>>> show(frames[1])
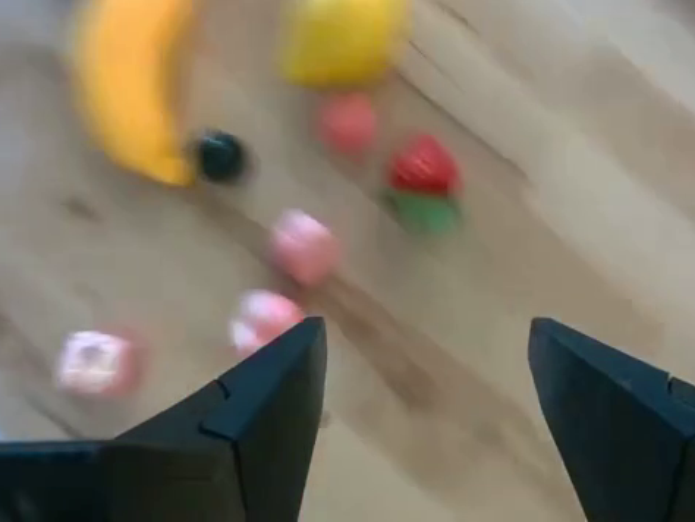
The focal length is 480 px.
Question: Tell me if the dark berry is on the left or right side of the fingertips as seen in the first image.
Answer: left

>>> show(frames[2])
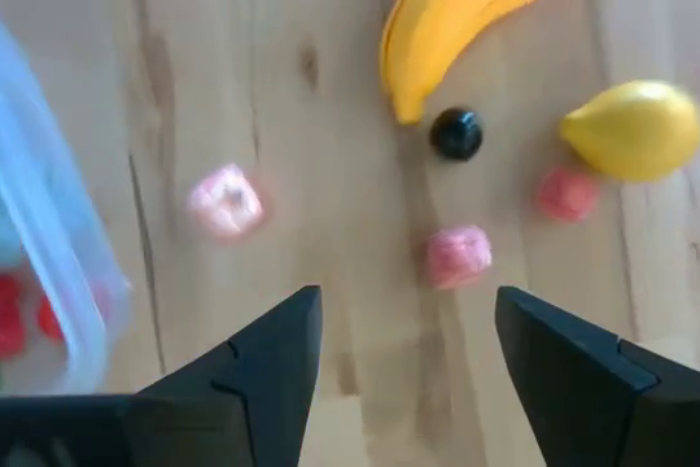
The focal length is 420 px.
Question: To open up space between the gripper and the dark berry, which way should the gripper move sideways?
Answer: left

